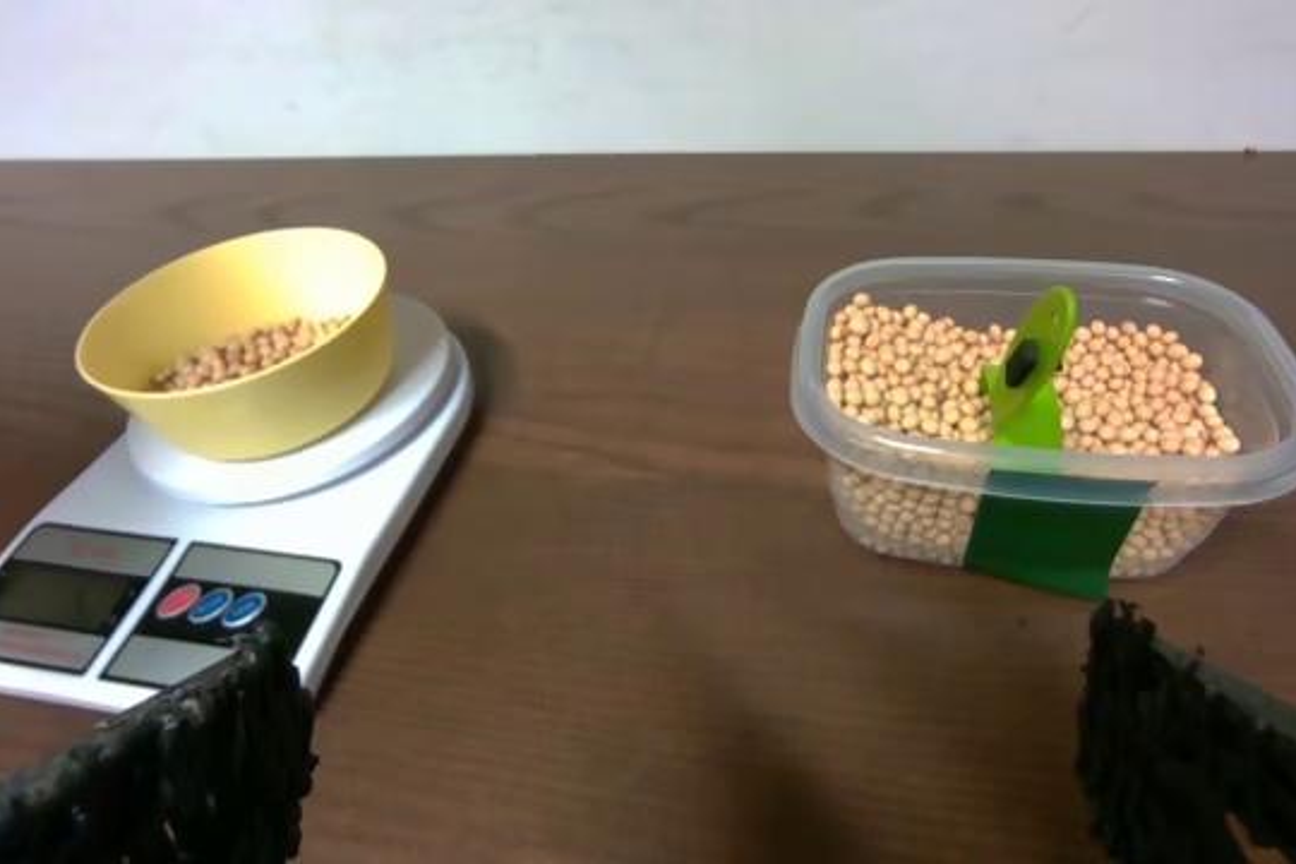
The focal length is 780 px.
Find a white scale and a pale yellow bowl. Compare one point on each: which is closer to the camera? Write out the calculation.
White scale: at (188, 548), depth ≈ 29.2 cm
Pale yellow bowl: at (284, 274), depth ≈ 35.4 cm
Depths: 29.2 < 35.4
Closer to the camera: white scale
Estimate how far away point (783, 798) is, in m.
0.225
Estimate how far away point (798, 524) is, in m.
0.303
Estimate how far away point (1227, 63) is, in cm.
49.5
